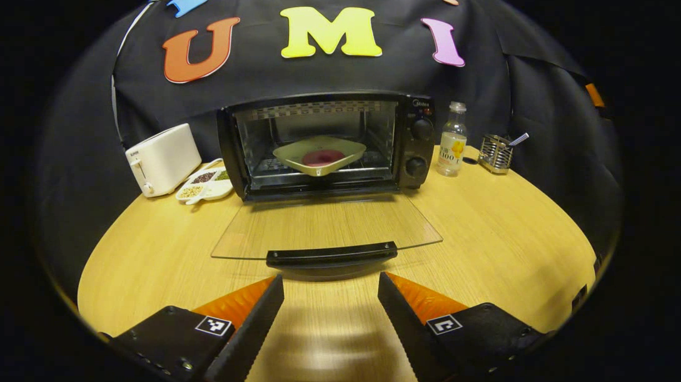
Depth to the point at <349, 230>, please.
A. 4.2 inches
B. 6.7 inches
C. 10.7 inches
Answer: C
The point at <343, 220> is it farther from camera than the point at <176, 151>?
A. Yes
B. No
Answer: B
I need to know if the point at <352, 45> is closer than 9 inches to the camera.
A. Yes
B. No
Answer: B
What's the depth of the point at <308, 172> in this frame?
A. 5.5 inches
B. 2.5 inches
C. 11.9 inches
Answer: C
